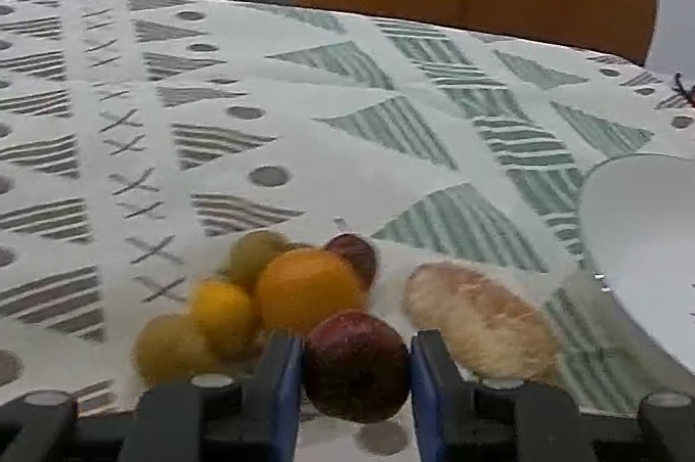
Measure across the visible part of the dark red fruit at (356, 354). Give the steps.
Physical span ≈ 2.1 cm
Opposite edges: (356, 311), (356, 421)
Span in pixels = 421 - 311 = 110 px
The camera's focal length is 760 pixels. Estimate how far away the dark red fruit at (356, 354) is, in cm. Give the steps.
Depth = focal length × physical span / span in pixels = 760 × 2.1 / 110 = 14.5 cm
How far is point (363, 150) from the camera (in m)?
0.383
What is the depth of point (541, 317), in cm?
28.9
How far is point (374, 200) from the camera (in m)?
0.349
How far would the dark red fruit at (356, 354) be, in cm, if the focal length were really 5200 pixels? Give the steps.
Depth = focal length × physical span / span in pixels = 5200 × 2.1 / 110 = 99.3 cm
